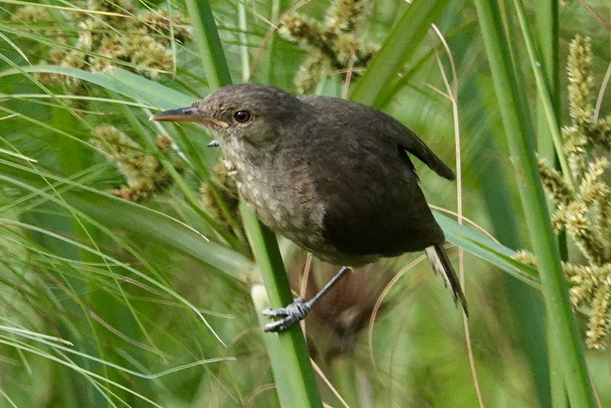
depth from camera for the brown bird at [324, 179]
[1] 99mm
[2] 349mm
[3] 186mm
Answer:
2
Roughly how far is the surface at [332, 165] from the brown bird at [324, 179] in the actual scene?
Answer:
7mm
What's the z-distance of the surface at [370, 163] from the camera?
[1] 356mm
[2] 87mm
[3] 177mm
Answer:
1
How much is the distance from the surface at [370, 163] to the surface at [356, 108]?
[1] 86mm
[2] 40mm
[3] 19mm
Answer:
3
Taking 900mm as the threshold, is the surface at [332, 165] beyond it from the camera?
[1] Yes
[2] No
Answer:
2
